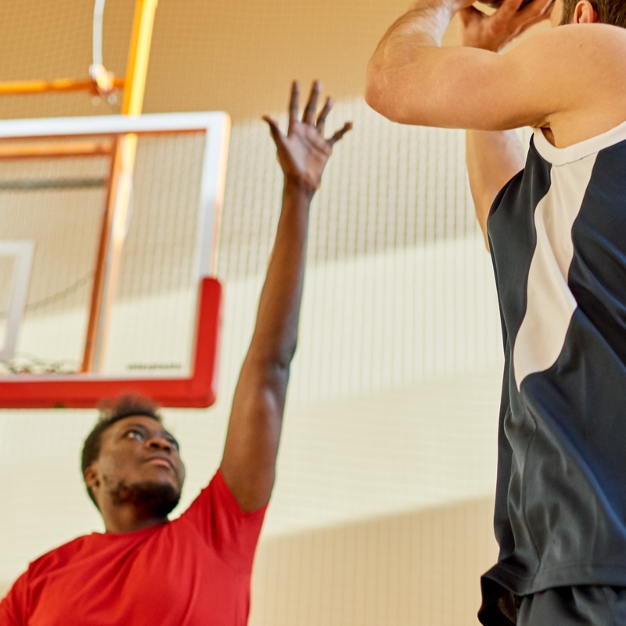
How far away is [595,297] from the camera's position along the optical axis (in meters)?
1.19

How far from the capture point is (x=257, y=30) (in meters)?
6.72

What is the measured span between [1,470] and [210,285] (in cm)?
256

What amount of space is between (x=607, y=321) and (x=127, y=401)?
214cm

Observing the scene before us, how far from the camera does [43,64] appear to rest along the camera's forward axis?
6704 millimetres

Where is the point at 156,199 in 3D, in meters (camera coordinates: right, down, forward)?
(-0.87, -0.63, 5.79)

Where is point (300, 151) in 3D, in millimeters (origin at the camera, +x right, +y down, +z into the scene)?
(-31, -402, 2611)

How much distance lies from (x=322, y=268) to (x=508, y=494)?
15.2 feet

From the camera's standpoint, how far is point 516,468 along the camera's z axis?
122cm

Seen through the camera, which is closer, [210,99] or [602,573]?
[602,573]

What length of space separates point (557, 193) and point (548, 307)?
15cm

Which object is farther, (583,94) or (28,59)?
(28,59)

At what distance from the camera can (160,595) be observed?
2.26 metres

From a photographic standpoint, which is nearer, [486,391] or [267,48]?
[486,391]

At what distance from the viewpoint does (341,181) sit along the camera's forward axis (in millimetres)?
6023

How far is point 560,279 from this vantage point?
1.22m

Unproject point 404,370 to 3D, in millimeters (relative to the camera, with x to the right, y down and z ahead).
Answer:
(489, 307, 5541)

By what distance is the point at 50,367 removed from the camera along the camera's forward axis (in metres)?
4.50

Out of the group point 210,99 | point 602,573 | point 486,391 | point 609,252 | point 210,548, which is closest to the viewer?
point 602,573

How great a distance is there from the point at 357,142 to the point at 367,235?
24.0 inches

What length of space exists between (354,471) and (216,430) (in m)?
0.78

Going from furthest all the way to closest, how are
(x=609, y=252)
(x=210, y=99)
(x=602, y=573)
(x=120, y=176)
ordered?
(x=210, y=99)
(x=120, y=176)
(x=609, y=252)
(x=602, y=573)

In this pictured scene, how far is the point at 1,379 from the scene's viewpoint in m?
3.56
